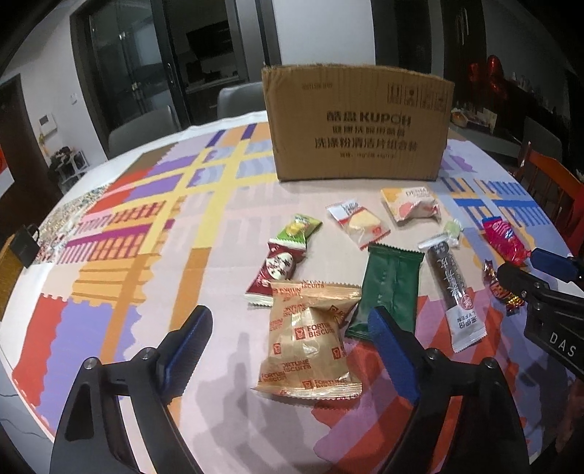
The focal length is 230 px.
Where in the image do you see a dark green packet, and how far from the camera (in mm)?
(387,288), 165 mm

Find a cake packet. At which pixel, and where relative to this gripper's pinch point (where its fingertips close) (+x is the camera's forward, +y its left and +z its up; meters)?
[411, 208], offset (0.079, -0.129, 0.077)

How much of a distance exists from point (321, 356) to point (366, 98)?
25.3 centimetres

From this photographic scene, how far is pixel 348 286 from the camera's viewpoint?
0.455 feet

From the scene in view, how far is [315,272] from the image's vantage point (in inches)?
7.74

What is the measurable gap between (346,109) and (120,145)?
1.01 meters

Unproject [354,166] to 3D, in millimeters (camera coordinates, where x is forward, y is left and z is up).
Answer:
(272, -86, 107)

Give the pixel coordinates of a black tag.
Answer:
(24, 246)

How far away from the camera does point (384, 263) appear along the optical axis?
7.08 inches

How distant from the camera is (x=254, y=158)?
370 mm

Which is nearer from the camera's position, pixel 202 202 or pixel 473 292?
pixel 473 292

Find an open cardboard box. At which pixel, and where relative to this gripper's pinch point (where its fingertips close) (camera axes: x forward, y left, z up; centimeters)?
(360, 124), offset (9.5, -8.3, 18.0)

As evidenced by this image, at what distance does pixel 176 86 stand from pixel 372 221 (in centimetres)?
170.1

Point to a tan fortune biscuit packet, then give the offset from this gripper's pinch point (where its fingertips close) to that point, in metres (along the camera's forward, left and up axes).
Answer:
(308, 346), offset (-0.011, -0.011, -0.022)

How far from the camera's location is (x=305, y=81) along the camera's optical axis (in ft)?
0.63

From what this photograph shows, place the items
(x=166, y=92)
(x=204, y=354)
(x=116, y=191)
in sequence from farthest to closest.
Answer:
(x=166, y=92)
(x=116, y=191)
(x=204, y=354)

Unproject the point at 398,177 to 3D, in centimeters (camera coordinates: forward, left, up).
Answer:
(27.7, -15.2, 9.8)

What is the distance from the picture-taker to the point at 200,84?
107.33 inches

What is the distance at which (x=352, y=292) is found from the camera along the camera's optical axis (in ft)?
0.44

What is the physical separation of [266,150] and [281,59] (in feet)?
3.78

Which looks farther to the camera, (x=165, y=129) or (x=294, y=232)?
(x=165, y=129)

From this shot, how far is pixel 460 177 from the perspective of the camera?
28.0 centimetres
